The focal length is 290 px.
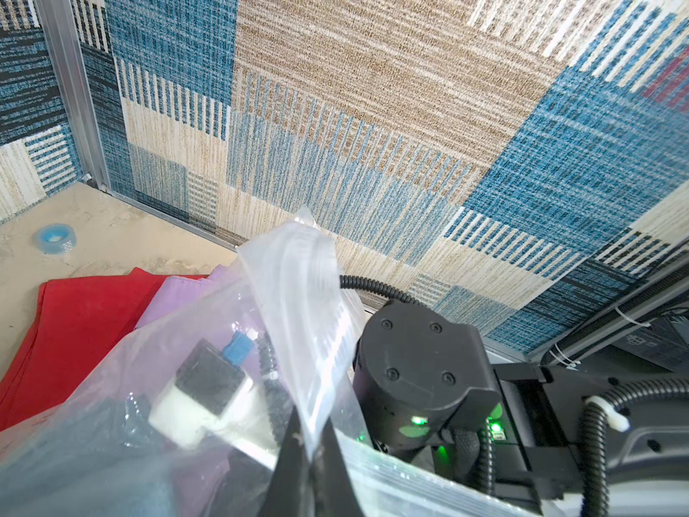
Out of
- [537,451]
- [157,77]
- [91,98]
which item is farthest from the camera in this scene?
[91,98]

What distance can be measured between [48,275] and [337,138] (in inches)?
19.59

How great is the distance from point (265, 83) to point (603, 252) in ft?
1.846

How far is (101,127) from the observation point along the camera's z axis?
519mm

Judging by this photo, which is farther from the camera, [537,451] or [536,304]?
[536,304]

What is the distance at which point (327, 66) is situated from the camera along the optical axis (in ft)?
1.270

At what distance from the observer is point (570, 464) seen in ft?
0.525

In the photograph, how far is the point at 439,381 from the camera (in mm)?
131

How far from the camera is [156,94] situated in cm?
46.2

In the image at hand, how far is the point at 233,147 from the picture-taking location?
49.1cm

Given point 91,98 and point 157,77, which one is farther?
point 91,98

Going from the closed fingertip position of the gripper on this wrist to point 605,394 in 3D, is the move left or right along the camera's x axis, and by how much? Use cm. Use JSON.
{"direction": "right", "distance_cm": 15.4}

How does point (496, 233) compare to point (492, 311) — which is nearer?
point (496, 233)

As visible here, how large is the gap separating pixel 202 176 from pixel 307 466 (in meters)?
0.580

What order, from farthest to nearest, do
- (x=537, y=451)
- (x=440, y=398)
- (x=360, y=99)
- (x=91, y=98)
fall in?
(x=91, y=98), (x=360, y=99), (x=537, y=451), (x=440, y=398)

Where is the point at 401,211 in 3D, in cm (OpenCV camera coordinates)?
(9.2, -7.5, 49.8)

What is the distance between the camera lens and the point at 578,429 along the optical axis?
169mm

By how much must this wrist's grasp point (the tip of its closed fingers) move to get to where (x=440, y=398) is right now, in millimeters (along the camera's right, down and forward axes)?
(50, 6, 31)

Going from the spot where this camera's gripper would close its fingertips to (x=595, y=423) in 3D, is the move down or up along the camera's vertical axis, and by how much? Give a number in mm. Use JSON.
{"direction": "down", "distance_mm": 31}

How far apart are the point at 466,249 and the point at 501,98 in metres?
0.225

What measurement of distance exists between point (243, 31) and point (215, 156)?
20.0cm

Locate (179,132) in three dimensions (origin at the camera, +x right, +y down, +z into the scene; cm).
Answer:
(-30.5, -21.9, 49.5)

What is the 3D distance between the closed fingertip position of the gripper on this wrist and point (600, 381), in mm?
183

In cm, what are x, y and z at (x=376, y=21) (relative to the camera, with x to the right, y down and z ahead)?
(3.7, -26.8, 34.8)

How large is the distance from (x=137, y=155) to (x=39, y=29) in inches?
8.41

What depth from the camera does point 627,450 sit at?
16.7 centimetres

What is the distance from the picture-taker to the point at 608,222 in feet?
1.490
